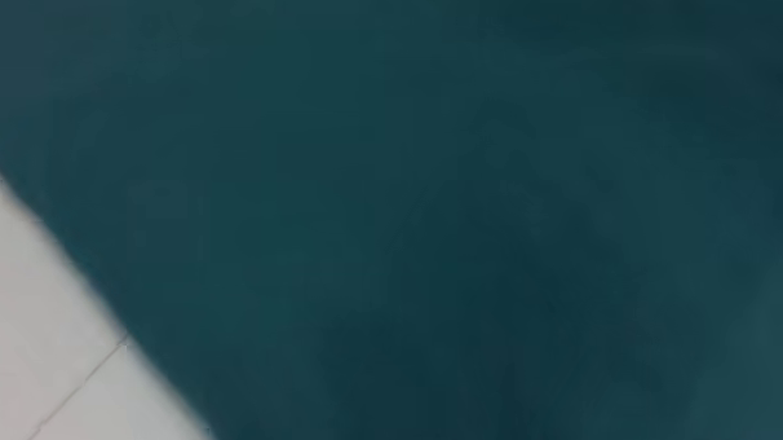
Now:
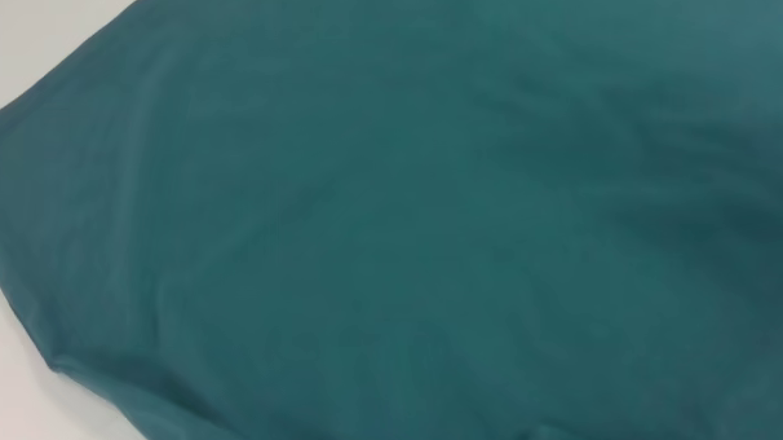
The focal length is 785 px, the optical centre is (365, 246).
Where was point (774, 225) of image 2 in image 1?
out of view
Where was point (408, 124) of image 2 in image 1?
out of view
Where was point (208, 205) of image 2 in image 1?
[220, 68]
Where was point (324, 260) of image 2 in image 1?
[360, 125]
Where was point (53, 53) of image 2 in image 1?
out of view
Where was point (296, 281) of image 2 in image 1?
[334, 147]
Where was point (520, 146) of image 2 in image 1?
out of view
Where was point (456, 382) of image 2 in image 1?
[513, 238]
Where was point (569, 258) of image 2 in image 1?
[608, 113]
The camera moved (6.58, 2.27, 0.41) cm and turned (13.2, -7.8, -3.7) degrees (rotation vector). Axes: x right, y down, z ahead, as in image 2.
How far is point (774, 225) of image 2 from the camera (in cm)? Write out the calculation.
Same point in image 1: out of view, so can't triangulate
Depth by eye ≈ 28.9 cm
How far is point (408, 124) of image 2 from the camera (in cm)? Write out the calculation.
Same point in image 1: out of view, so can't triangulate
Depth by eye ≈ 38.7 cm
